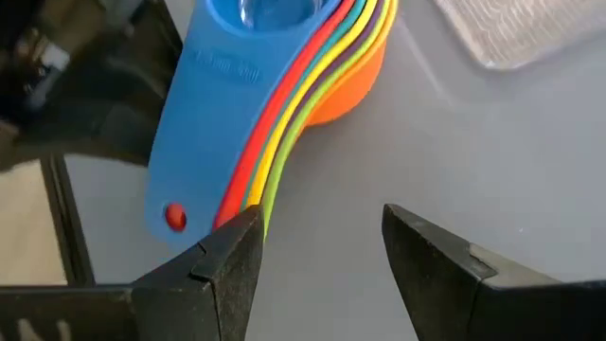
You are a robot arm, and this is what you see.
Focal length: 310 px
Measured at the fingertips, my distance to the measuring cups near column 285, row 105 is 4.4 cm.
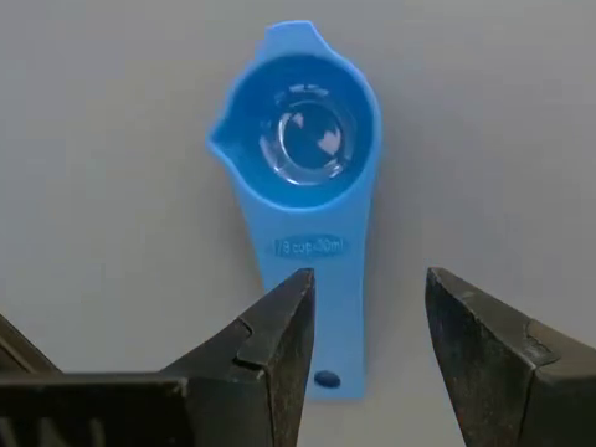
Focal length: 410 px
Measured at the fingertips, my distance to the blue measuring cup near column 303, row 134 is 6.6 cm.
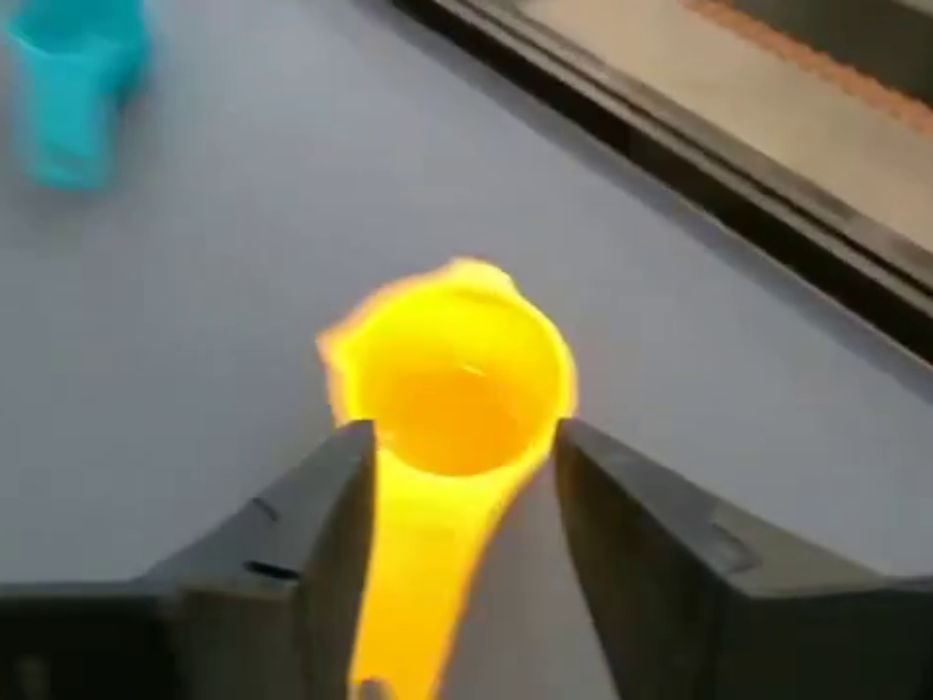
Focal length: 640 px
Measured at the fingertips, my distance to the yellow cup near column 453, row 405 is 11.3 cm.
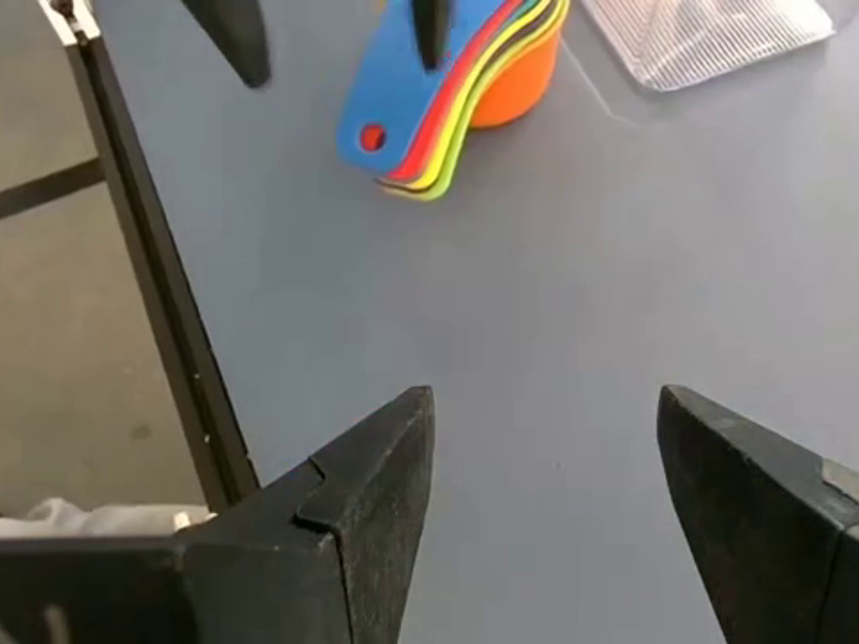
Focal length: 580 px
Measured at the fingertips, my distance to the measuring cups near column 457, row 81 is 15.4 cm.
